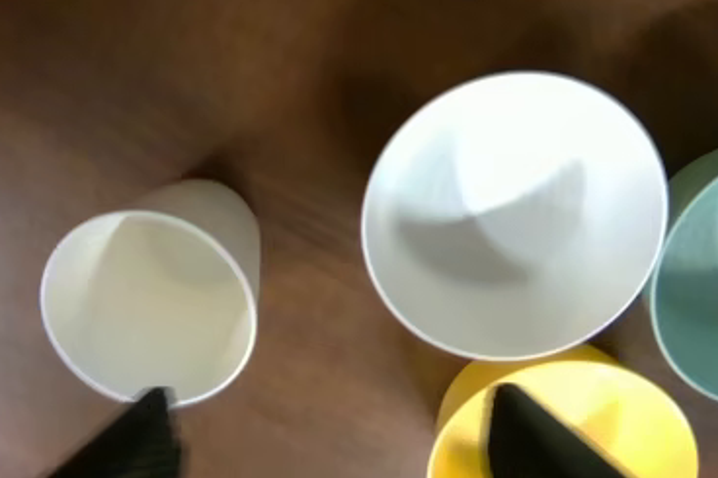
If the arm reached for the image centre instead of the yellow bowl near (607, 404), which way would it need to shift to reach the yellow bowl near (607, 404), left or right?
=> right
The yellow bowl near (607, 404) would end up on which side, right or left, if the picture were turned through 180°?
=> left
